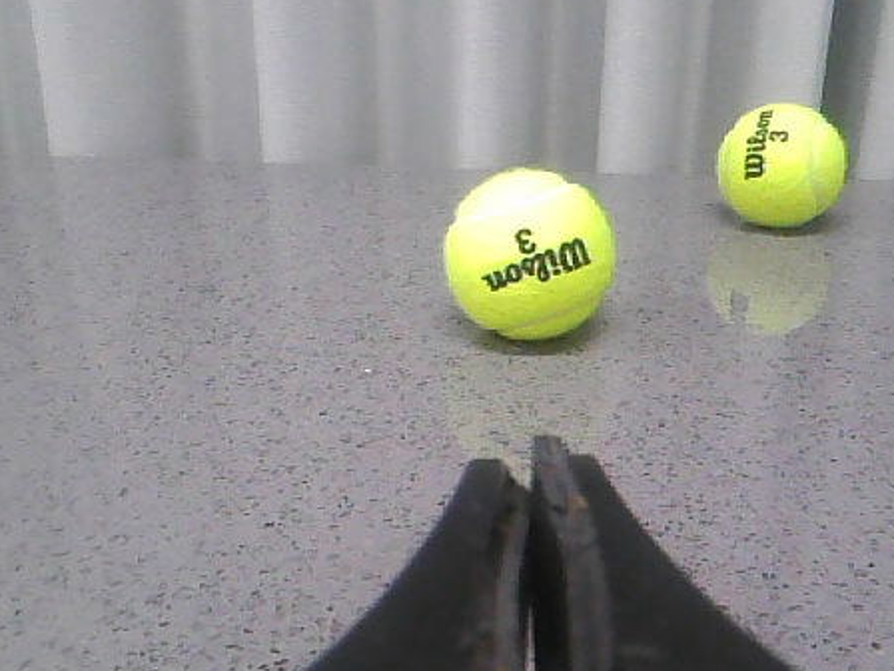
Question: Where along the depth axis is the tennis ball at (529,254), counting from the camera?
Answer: 36.3 cm

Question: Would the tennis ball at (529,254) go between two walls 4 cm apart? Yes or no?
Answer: No

